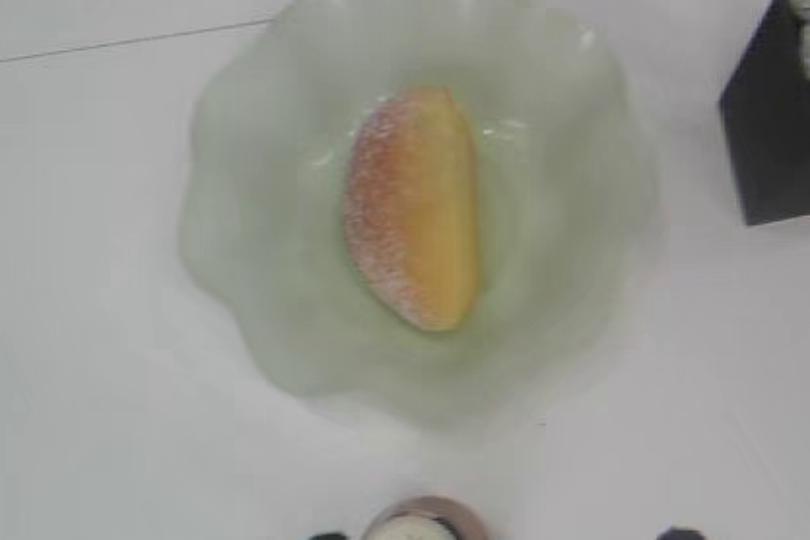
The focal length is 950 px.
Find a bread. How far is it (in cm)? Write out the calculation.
Location: (412, 239)
Endpoints: (410, 90), (410, 321)
Apparent size = 321 - 90 = 231 px
True size ~ 10.8 cm
Distance from the camera = focal length * true size / apparent size = 950 * 10.8 / 231 = 44.4 cm
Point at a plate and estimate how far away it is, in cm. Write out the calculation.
Location: (568, 171)
Endpoints: (193, 168), (652, 224)
Apparent size = sqrt((652 - 193)**2 + (224 - 168)**2) = 462 px
True size ~ 21.3 cm
Distance from the camera = focal length * true size / apparent size = 950 * 21.3 / 462 = 43.8 cm
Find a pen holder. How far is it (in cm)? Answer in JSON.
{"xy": [797, 168], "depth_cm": 41.8}
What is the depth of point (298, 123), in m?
0.478
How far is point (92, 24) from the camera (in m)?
0.520
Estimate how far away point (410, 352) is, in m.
0.465
